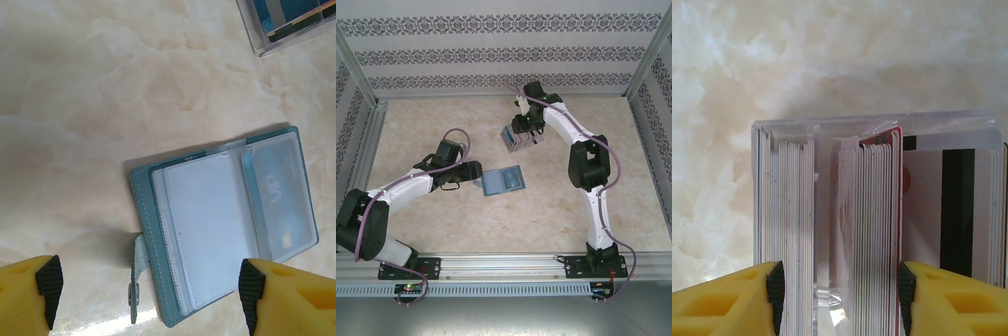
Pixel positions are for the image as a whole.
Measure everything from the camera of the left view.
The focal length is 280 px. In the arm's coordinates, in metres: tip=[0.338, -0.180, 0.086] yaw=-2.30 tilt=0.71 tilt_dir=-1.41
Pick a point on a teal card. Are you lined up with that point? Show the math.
Teal card: pixel (280, 203)
Spot straight below the gripper: (90, 238)
Gap right in the image ≈ 0.142 m
Gap up in the image ≈ 0.018 m
Image right, in the arm's axes = (cos(yaw), sin(yaw)) = (cos(-2.30), sin(-2.30)) = (-0.666, -0.746)
Image up, in the arm's axes = (-sin(yaw), cos(yaw)) = (0.746, -0.666)
Move = gap right × image right + gap up × image up = 0.142 × (-0.666, -0.746) + 0.018 × (0.746, -0.666) = (-0.081, -0.118) m
Target = tip + move = (0.338, -0.180) + (-0.081, -0.118) = (0.257, -0.298) m
Distance to move = √((-0.081)² + (-0.118)²) = 0.143 m
Lined up (within 0.02 m)? 0.143 ≥ 0.02, so no
